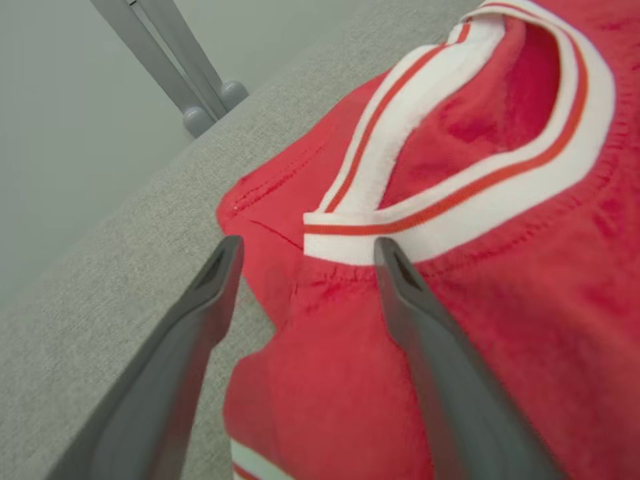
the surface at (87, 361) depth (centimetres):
14.6
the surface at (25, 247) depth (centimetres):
43.6
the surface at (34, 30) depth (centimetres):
31.4
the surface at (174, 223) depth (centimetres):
18.1
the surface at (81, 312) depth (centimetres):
16.8
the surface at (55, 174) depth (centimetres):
40.8
